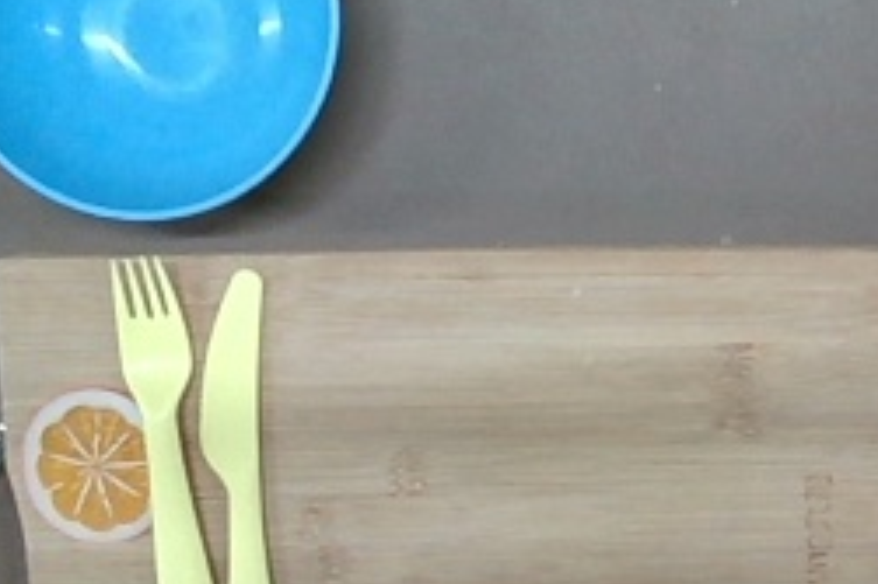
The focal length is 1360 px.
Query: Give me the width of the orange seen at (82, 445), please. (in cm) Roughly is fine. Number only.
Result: 4
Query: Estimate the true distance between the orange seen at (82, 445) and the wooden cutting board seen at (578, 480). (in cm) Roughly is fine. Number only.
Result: 18
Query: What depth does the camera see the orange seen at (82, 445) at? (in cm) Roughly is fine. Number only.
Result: 50
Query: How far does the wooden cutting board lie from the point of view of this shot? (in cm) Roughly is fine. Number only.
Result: 50
